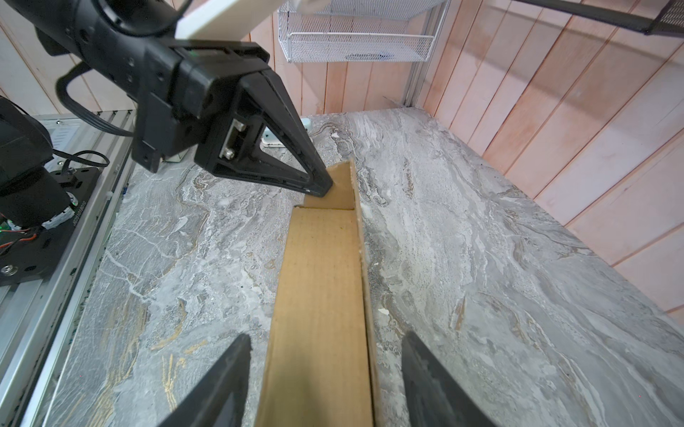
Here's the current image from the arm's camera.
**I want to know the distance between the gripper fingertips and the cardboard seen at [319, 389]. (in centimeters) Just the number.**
3.1

